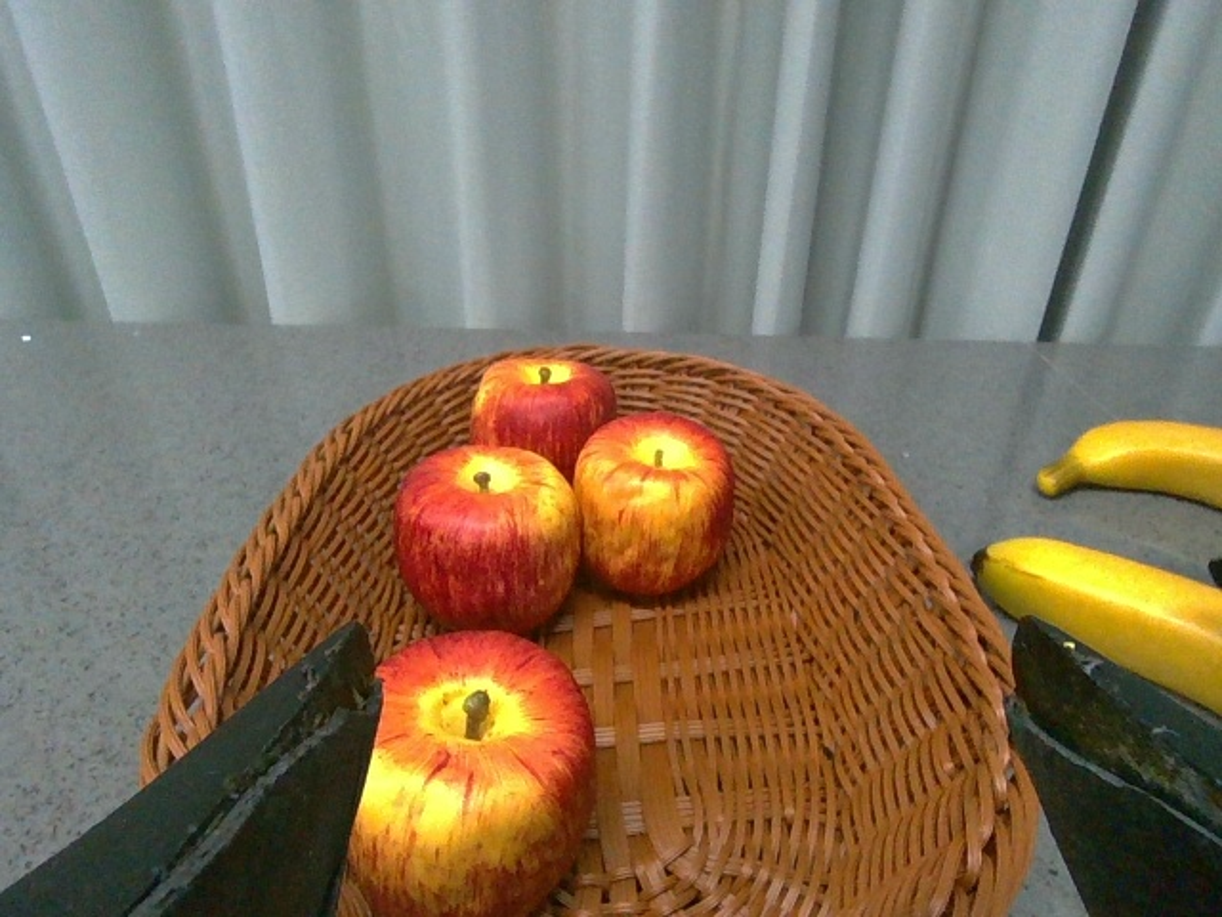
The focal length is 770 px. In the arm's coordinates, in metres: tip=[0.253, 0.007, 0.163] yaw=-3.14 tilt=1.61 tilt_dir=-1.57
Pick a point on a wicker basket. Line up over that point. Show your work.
Wicker basket: at (841, 633)
Where the gripper would land: below the picture
Gap right in the picture ≈ 0.078 m
Gap up in the picture ≈ 0.139 m
Picture right, in the arm's axes = (cos(yaw), sin(yaw)) = (cos(-3.14), sin(-3.14)) = (-1.000, -0.002)
Picture up, in the arm's axes = (-sin(yaw), cos(yaw)) = (0.002, -1.000)
Move = gap right × picture right + gap up × picture up = 0.078 × (-1.000, -0.002) + 0.139 × (0.002, -1.000) = (-0.078, -0.139) m
New position = tip + move = (0.253, 0.007) + (-0.078, -0.139) = (0.175, -0.132) m
Distance to move = √((-0.078)² + (-0.139)²) = 0.159 m
Lined up to begin with (within 0.02 m)? 0.159 ≥ 0.02, so no
